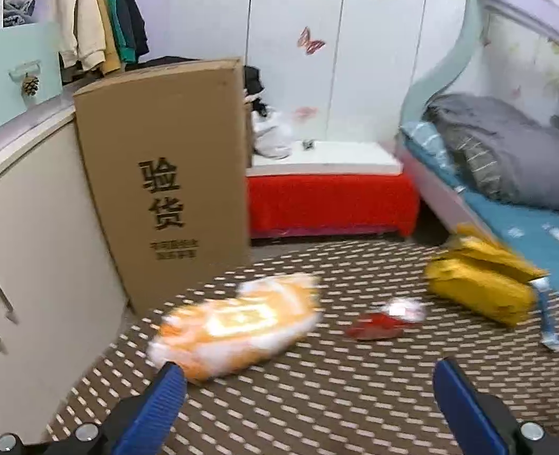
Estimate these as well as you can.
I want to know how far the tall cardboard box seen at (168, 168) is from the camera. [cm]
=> 83.0 centimetres
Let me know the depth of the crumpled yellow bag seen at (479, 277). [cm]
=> 22.1 centimetres
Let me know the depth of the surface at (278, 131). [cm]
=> 130.6 centimetres
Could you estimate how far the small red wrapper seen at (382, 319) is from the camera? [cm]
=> 20.7 centimetres
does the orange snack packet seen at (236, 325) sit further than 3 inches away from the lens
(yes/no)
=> Yes
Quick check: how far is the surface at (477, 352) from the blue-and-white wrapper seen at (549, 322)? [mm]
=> 92 millimetres
